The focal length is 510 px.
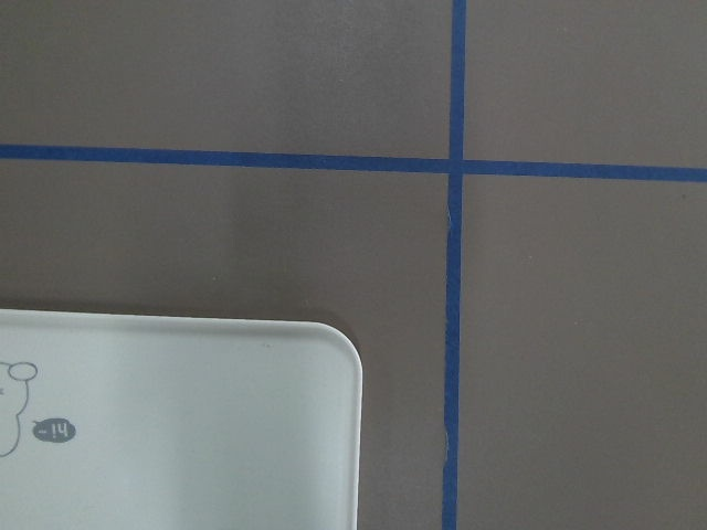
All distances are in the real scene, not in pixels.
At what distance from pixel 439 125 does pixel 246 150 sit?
136 millimetres

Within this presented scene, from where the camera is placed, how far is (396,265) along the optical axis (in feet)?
1.161

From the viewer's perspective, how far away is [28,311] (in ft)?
1.126

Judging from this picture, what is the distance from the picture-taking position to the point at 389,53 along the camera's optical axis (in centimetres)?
36.3

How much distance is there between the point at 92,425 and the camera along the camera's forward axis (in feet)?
1.117

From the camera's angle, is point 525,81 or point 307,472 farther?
point 525,81

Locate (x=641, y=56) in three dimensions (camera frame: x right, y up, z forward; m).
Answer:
(0.207, 0.149, 0.366)

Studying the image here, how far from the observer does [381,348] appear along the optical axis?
350mm

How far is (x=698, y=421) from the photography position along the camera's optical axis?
351 millimetres

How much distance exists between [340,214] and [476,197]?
9.6 centimetres

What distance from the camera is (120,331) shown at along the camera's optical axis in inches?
13.56

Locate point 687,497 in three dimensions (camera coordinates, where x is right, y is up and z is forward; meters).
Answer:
(0.229, -0.161, 0.348)

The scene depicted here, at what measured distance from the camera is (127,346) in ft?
1.129

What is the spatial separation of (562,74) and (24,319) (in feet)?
1.347

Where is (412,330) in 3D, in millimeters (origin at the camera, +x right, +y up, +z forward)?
(41, -47, 351)

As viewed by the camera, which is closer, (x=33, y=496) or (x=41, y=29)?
(x=33, y=496)

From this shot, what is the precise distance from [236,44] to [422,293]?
0.219 meters

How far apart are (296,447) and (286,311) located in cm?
9.1

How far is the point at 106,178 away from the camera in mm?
354

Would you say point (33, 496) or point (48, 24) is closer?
point (33, 496)

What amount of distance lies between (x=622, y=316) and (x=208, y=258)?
29.0 cm
